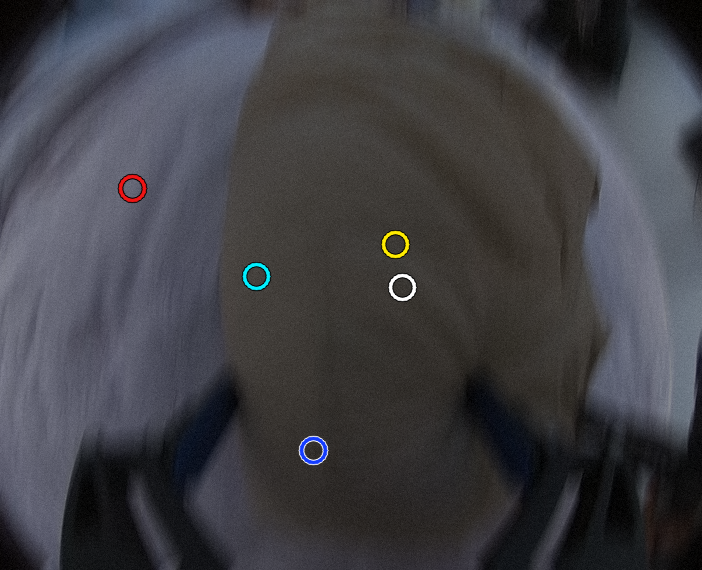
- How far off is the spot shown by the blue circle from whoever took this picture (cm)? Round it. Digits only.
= 9
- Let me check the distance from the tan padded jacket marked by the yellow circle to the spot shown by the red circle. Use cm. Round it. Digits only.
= 24
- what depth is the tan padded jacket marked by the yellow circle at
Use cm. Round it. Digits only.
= 9
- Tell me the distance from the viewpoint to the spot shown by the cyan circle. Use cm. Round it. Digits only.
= 9
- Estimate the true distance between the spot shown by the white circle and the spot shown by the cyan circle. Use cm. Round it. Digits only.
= 5
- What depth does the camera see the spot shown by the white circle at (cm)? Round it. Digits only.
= 9
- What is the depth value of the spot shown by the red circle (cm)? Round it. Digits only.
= 17
